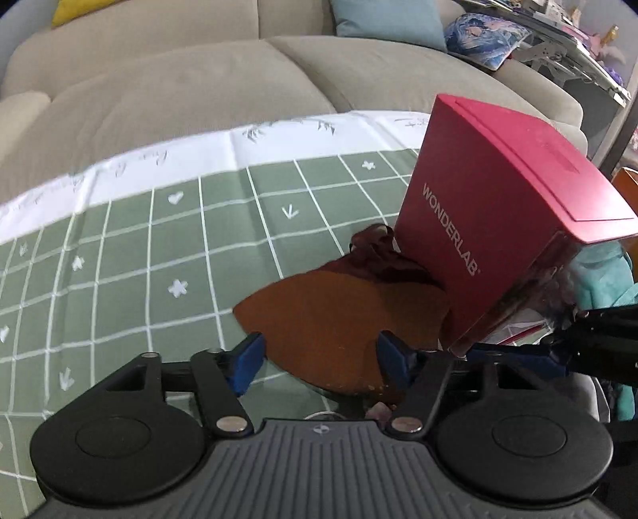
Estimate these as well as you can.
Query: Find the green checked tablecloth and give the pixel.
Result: x=159, y=259
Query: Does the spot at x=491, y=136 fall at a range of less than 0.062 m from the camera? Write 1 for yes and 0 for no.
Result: 0
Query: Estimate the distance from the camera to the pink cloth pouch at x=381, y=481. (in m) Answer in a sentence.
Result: This photo doesn't show any pink cloth pouch.
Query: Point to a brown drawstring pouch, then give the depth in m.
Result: x=343, y=319, 0.173 m
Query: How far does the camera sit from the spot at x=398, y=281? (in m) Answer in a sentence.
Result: The spot at x=398, y=281 has a depth from the camera of 0.187 m.
